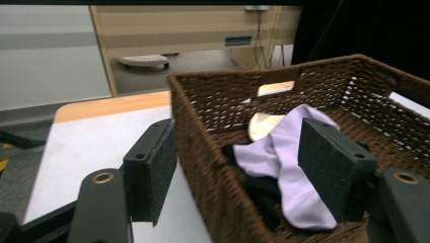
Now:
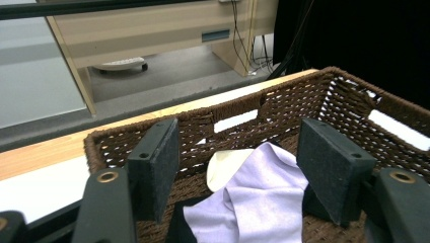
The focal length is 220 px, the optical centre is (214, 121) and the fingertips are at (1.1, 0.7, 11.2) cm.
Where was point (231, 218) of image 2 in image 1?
[273, 157]
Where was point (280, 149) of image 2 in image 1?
[314, 110]
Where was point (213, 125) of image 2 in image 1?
[258, 87]
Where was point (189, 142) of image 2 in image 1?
[238, 98]
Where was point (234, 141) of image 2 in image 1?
[272, 107]
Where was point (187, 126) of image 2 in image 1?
[239, 83]
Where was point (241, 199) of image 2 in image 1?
[281, 143]
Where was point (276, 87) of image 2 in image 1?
[311, 64]
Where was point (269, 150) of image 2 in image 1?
[304, 111]
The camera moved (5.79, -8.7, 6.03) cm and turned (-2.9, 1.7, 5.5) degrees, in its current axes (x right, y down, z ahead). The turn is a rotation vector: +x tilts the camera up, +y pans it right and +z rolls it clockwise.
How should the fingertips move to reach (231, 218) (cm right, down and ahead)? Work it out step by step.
Match in image 1: (273, 157)
Lens distortion: small
Corrected for the turn = (273, 157) rotated by (2.9, -1.7, -5.5) degrees = (268, 140)
Parallax in y = 140 - 218 = -78 px
Pixels from centre = 140 - 121 = 19 px
Depth = (focal length · move down - pixels from centre · move ahead) / parallax = (220 · (-8.7) - 19 · 6.03) / (-78) = (-1914 - 114.57) / (-78) = -2028.57 / (-78) = 26.0 cm
Right of the camera = (x - centre x) · depth / focal length = (231 - 214) · 26.0 / 220 = 2.0 cm
Down from the camera = (y - centre y) · depth / focal length = (218 - 121) · 26.0 / 220 = 11.5 cm
From the fingertips = (right, down, depth) - fingertips = (2.0, 11.5, 26.0) - (1.1, 0.7, 11.2) = (0.9, 10.8, 14.8) cm
Between the fingers? no
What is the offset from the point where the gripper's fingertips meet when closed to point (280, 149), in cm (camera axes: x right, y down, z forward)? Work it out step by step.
Match in image 1: (314, 110)
Lens distortion: small
Corrected for the turn = (314, 110) rotated by (2.9, -1.7, -5.5) degrees = (305, 90)
Parallax in y = 90 - 149 = -59 px
Pixels from centre = 90 - 121 = -31 px
Depth = (focal length · move down - pixels from centre · move ahead) / parallax = (220 · (-8.7) - (-31) · 6.03) / (-59) = (-1914 - (-186.93)) / (-59) = -1727.07 / (-59) = 29.3 cm
Right of the camera = (x - centre x) · depth / focal length = (280 - 214) · 29.3 / 220 = 8.8 cm
Down from the camera = (y - centre y) · depth / focal length = (149 - 121) · 29.3 / 220 = 3.7 cm
From the fingertips = (right, down, depth) - fingertips = (8.8, 3.7, 29.3) - (1.1, 0.7, 11.2) = (7.7, 3.0, 18.1) cm
Between the fingers? no
